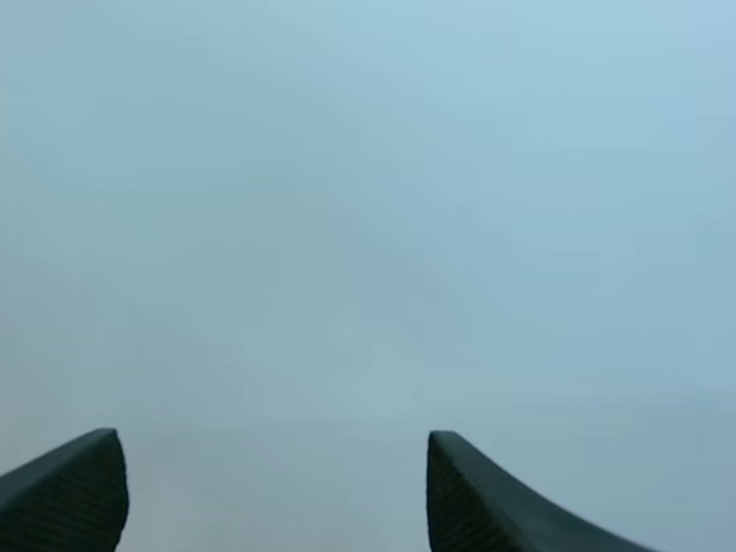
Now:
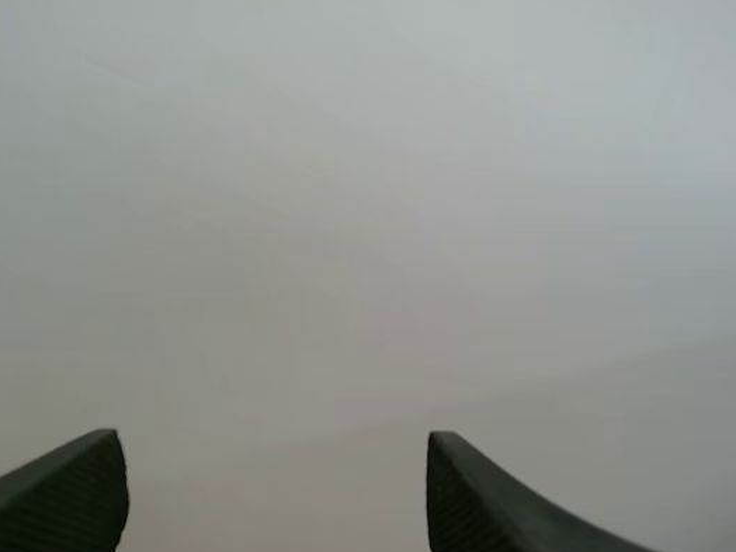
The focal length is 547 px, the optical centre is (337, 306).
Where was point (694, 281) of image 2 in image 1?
out of view
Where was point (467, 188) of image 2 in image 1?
[701, 45]
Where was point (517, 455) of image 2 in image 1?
[684, 497]
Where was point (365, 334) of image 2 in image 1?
[474, 287]
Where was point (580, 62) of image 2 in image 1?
out of view
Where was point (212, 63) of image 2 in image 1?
out of view
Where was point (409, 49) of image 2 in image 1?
out of view
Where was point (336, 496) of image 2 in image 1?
[400, 501]
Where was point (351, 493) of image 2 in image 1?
hidden
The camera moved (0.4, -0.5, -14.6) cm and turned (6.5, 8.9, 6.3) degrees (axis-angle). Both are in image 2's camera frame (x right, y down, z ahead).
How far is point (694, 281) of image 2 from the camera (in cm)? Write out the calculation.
In image 1: out of view, so can't triangulate
Depth by eye: about 38.2 cm
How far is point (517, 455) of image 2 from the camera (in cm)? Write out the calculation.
In image 1: (684, 497)
Lens distortion: small
Corrected for the turn = (684, 497) rotated by (-6.5, -8.9, -6.3) degrees = (607, 516)
Disparity in x = 607 - 517 = 90 px
Pixels from centre = 607 - 337 = 270 px
Depth = (focal length * move right - pixels from centre * move ahead) / disparity = (547 * 0.4 - 270 * (-14.6)) / 90 = (218.8 - (-3942)) / 90 = 4160.8 / 90 = 46.2 cm
